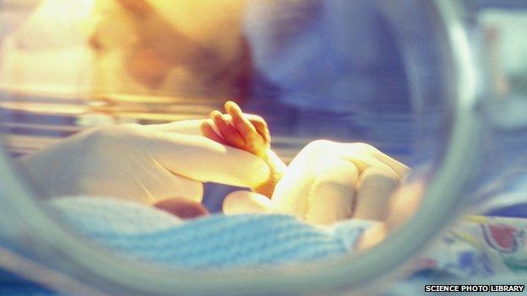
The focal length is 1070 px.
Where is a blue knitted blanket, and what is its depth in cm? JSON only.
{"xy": [204, 235], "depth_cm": 63.0}
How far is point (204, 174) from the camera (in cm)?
76.9
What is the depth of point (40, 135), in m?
0.77
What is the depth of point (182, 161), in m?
0.76
